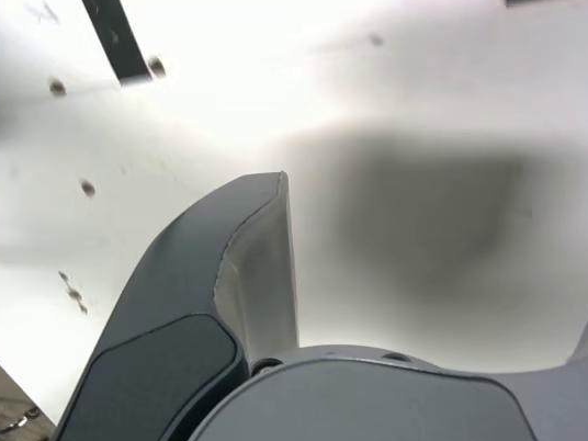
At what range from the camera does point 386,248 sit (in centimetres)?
26.4

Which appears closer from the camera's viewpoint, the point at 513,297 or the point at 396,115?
the point at 396,115

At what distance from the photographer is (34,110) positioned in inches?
9.70

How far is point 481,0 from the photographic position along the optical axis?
0.178m

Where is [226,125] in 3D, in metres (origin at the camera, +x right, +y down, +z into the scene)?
(-0.037, -0.052, 0.232)

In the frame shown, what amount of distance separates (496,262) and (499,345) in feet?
0.252

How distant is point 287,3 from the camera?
19.1 cm

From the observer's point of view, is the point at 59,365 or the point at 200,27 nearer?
the point at 200,27

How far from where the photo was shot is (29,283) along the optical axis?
1.144 ft

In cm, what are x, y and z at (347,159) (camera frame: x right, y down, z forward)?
(2.9, -3.3, 23.3)

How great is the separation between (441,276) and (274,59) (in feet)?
0.542

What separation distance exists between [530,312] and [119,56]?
0.287m

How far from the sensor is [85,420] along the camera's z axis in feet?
0.199

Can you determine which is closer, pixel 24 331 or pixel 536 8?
pixel 536 8

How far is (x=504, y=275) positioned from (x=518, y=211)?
4.8 cm

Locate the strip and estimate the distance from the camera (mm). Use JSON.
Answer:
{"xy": [105, 13], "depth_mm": 206}

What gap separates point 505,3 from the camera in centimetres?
17.7

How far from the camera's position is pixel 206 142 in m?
0.240
